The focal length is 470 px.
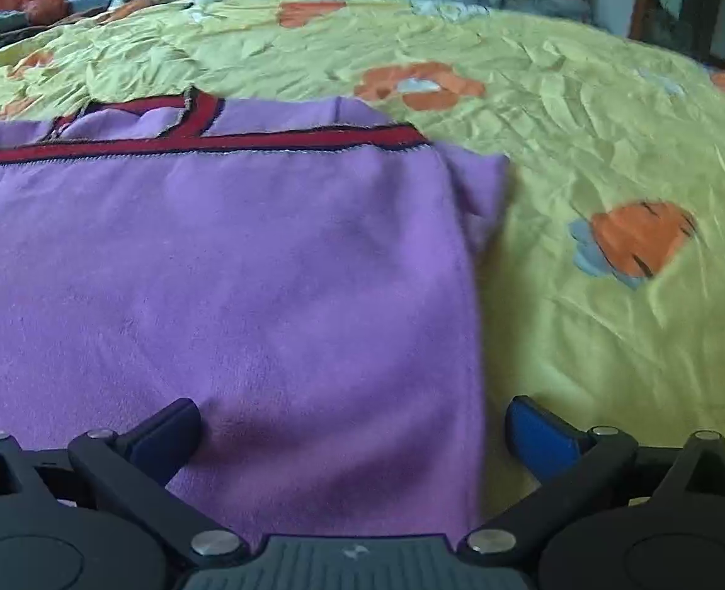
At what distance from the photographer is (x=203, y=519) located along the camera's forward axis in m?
0.062

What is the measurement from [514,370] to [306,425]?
7.3 centimetres

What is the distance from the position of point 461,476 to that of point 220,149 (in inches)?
8.77

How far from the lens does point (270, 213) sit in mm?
215

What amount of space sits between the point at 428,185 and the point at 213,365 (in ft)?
0.435

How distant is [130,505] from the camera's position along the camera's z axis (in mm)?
62

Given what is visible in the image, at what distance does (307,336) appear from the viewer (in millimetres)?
162

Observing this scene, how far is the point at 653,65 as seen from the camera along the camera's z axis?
1.366 feet

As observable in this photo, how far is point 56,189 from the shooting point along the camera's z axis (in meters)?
0.245

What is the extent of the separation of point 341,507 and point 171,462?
0.161 ft

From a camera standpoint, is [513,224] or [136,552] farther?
[513,224]

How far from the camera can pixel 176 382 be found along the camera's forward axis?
0.154 metres

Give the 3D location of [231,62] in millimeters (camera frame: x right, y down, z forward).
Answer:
(-125, -223, 401)

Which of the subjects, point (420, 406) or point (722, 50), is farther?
point (722, 50)

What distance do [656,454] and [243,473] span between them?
0.112 meters

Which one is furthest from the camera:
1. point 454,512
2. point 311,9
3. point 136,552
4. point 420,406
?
point 311,9

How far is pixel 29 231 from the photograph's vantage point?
0.219 m

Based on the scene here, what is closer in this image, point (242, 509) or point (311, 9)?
point (242, 509)

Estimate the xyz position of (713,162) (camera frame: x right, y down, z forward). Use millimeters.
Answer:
(256, -96, 263)

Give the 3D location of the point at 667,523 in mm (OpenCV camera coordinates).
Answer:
(45, 33, 52)

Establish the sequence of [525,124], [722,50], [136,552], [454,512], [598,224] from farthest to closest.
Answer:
[722,50] > [525,124] > [598,224] > [454,512] > [136,552]

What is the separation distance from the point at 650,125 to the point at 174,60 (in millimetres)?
452

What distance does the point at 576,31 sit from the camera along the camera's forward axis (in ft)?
1.571
